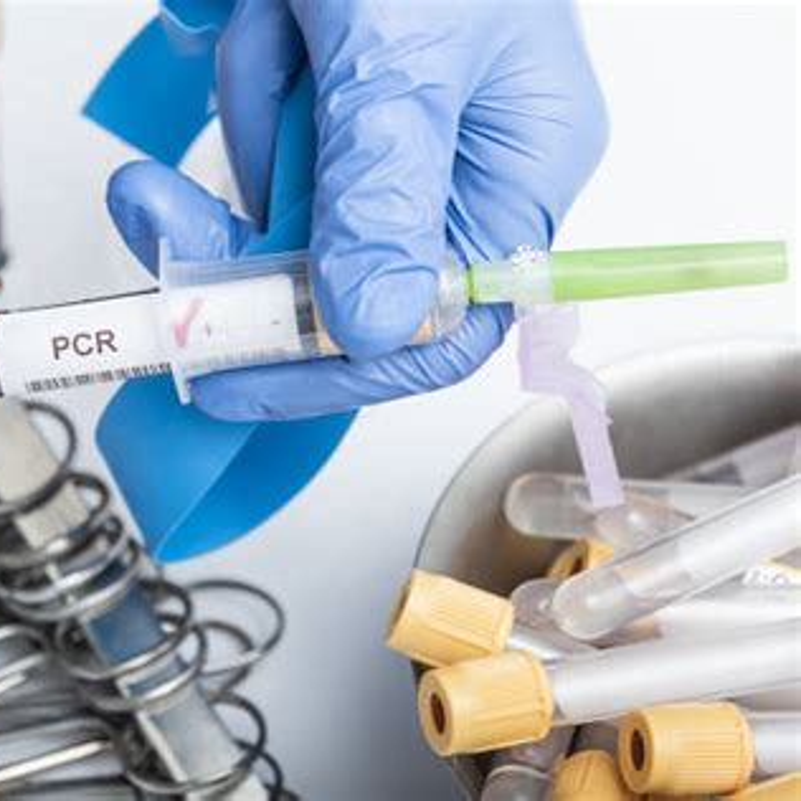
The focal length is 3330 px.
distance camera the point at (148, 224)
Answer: 61.4 cm
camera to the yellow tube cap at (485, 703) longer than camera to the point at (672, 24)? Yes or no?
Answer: no
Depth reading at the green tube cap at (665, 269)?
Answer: 58.6 cm
